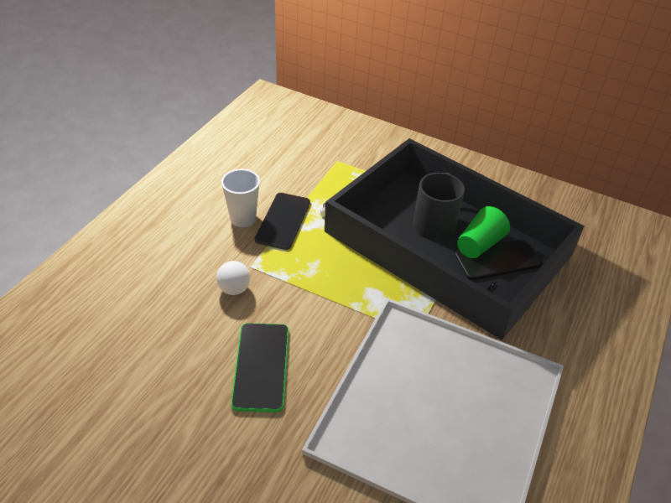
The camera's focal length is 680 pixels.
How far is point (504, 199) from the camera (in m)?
1.28
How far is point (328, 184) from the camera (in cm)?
137.1
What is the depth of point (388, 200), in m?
1.34
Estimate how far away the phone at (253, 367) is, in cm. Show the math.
True span ~ 7.6 cm
Opposite edges: (235, 366), (285, 369)
Span in the image = sqrt((285 - 235)**2 + (369 - 366)**2) = 50 px
Depth = focal length * true span / span in the image = 680 * 7.6 / 50 = 103.4 cm
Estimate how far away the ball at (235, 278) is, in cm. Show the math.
True span ~ 5.5 cm
Opposite edges: (216, 278), (250, 278)
Span in the image = 250 - 216 = 34 px
Depth = focal length * true span / span in the image = 680 * 5.5 / 34 = 110.0 cm
